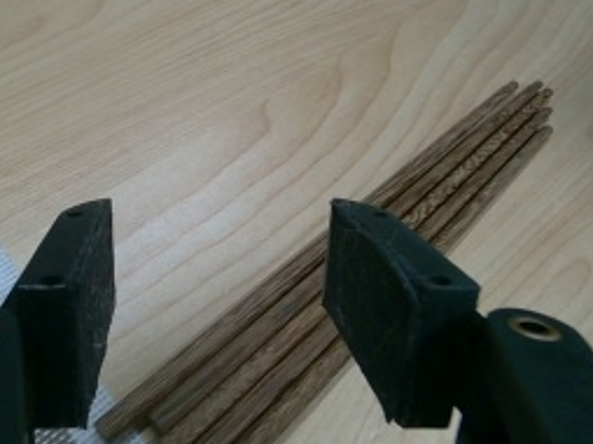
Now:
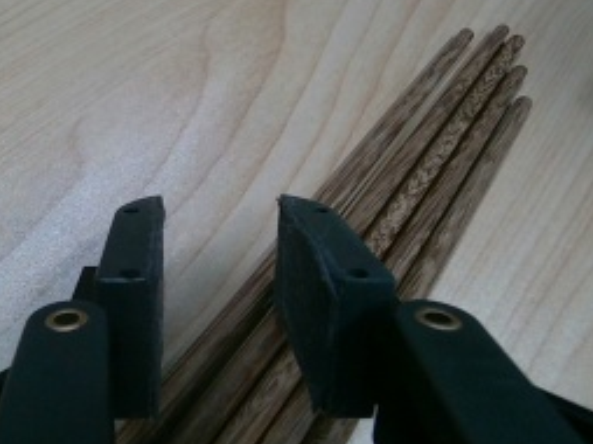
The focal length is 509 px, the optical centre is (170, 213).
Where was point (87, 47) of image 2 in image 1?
[268, 61]
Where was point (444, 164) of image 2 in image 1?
[490, 155]
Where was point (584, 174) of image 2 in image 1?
[585, 177]
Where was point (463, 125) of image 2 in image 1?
[504, 135]
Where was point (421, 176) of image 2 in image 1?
[474, 159]
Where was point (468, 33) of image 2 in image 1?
[514, 84]
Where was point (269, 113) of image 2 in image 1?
[379, 113]
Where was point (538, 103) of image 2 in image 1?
[557, 132]
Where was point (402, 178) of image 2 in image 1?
[462, 158]
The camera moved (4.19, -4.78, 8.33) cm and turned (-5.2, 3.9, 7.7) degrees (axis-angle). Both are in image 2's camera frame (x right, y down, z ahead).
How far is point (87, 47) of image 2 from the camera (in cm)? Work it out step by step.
Match in image 1: (268, 61)
Lens distortion: small
With the camera's turn undone = (268, 61) rotated by (5.2, -3.9, -7.7) degrees = (210, 1)
Parallax in x = 210 - 87 = 123 px
Pixels from centre = 210 - 170 = 40 px
Depth = (focal length * move right - pixels from centre * move ahead) / parallax = (509 * 4.19 - 40 * 8.33) / 123 = (2132.71 - 333.2) / 123 = 1799.51 / 123 = 14.6 cm
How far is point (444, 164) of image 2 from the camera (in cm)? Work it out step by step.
Match in image 1: (490, 155)
Lens distortion: small
With the camera's turn undone = (490, 155) rotated by (5.2, -3.9, -7.7) degrees = (436, 71)
Parallax in y = 71 - 164 = -93 px
Pixels from centre = 71 - 213 = -142 px
Depth = (focal length * move down - pixels from centre * move ahead) / parallax = (509 * (-4.78) - (-142) * 8.33) / (-93) = (-2433.02 - (-1182.86)) / (-93) = -1250.16 / (-93) = 13.4 cm
